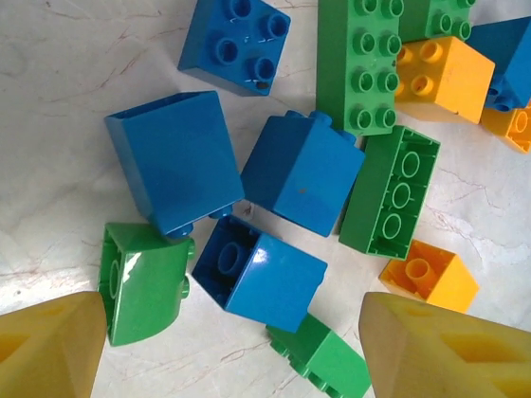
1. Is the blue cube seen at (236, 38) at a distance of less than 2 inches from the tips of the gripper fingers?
No
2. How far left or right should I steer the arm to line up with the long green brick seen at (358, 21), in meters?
0.054 meters right
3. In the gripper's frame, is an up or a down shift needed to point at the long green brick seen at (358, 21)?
Up
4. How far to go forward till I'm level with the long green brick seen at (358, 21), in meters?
0.100 meters
